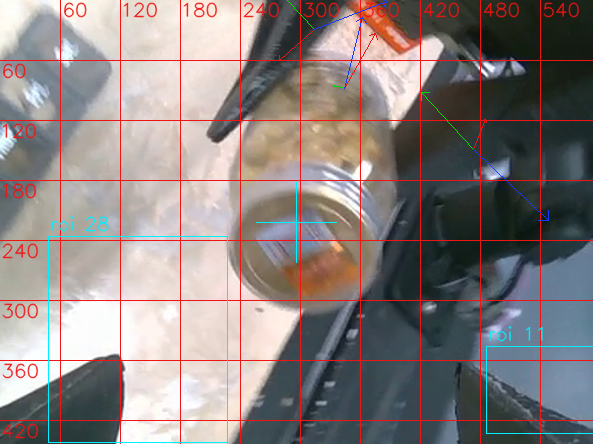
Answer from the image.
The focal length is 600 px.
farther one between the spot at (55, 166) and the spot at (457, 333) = the spot at (457, 333)
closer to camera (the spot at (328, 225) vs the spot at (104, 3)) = the spot at (328, 225)
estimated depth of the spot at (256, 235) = 15 cm
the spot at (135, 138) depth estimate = 33 cm
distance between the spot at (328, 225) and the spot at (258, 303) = 21 cm
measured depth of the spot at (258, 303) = 35 cm
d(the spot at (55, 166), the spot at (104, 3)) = 10 cm
